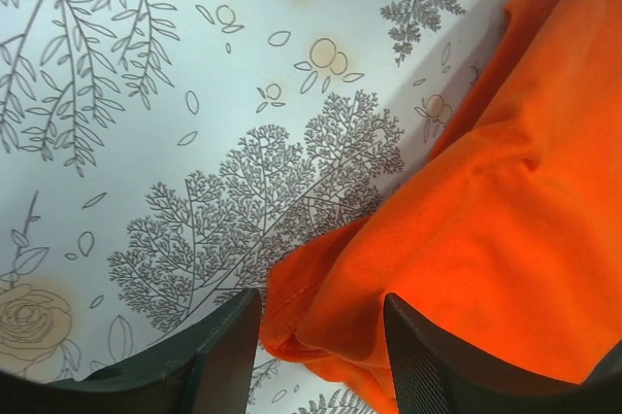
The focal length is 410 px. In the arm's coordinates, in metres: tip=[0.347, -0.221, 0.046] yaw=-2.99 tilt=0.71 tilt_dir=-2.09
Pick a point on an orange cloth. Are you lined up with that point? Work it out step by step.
Orange cloth: at (521, 241)
Spot straight below the gripper: (318, 299)
Error right in the picture ≈ 0.100 m
Error up in the picture ≈ 0.010 m
Picture right, in the arm's axes = (cos(yaw), sin(yaw)) = (cos(-2.99), sin(-2.99)) = (-0.989, -0.151)
Picture up, in the arm's axes = (-sin(yaw), cos(yaw)) = (0.151, -0.989)
Move = error right × picture right + error up × picture up = 0.100 × (-0.989, -0.151) + 0.010 × (0.151, -0.989) = (-0.097, -0.025) m
Goal = tip + move = (0.347, -0.221) + (-0.097, -0.025) = (0.250, -0.246) m
Length of the move = √((-0.097)² + (-0.025)²) = 0.100 m
Lined up (within 0.02 m)? 0.100 ≥ 0.02, so no
